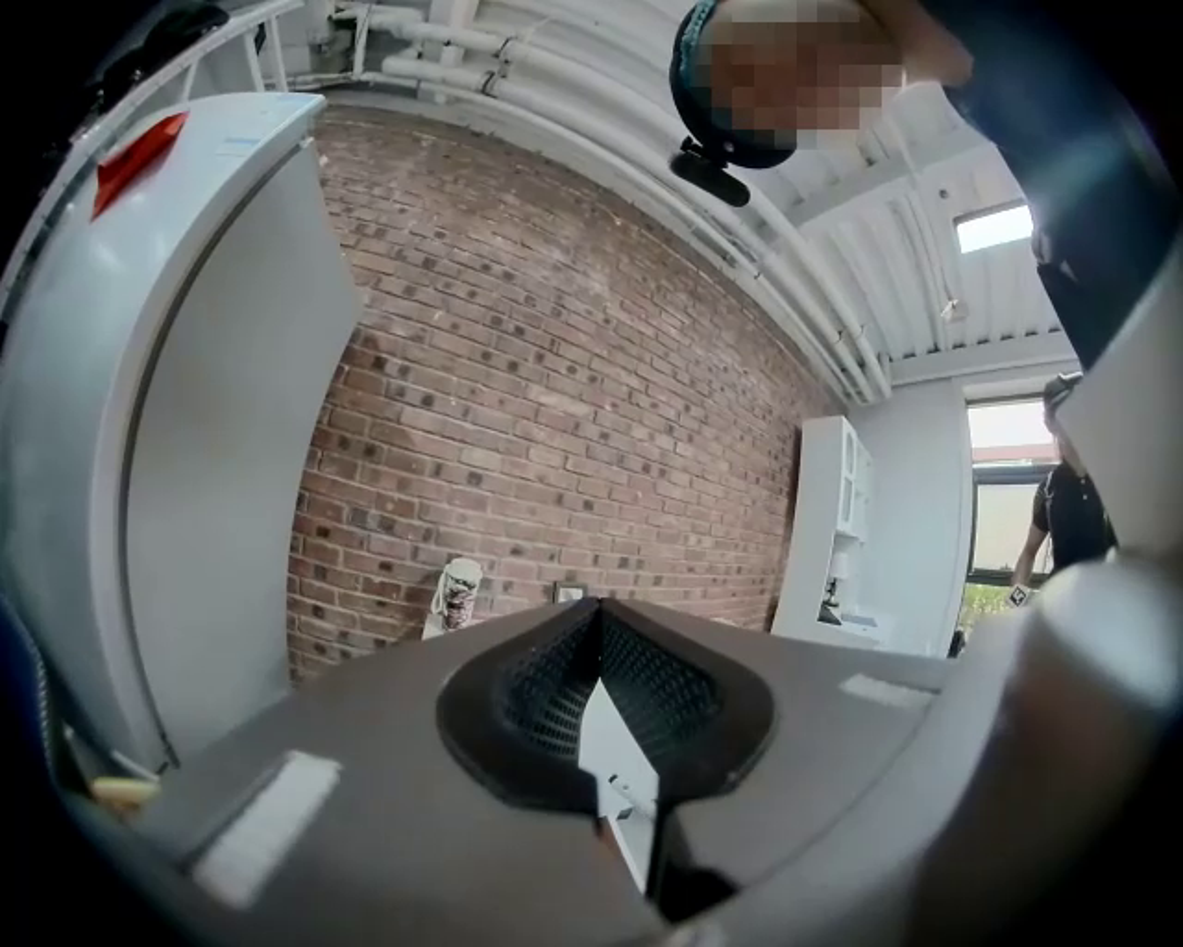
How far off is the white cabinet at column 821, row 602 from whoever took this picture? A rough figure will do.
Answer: 1121 mm
